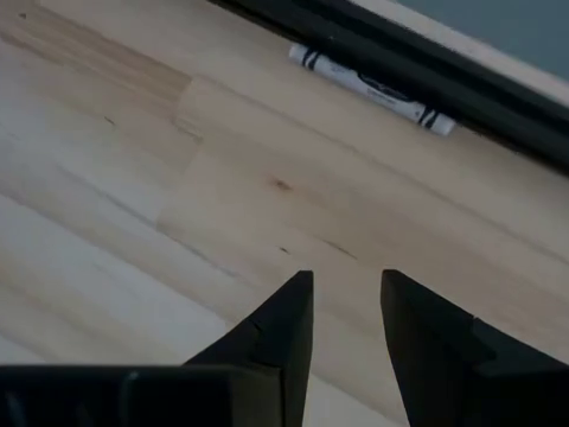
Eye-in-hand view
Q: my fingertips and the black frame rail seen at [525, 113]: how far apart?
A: 11.4 cm
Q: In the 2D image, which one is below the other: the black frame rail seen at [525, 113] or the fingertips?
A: the fingertips
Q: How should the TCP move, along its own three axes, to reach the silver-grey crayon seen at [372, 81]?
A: 1.6 cm right, 5.1 cm up and 9.4 cm forward
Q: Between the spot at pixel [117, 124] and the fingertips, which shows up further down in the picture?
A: the fingertips
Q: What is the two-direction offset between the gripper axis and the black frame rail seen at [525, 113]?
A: 7.9 cm right and 3.9 cm up
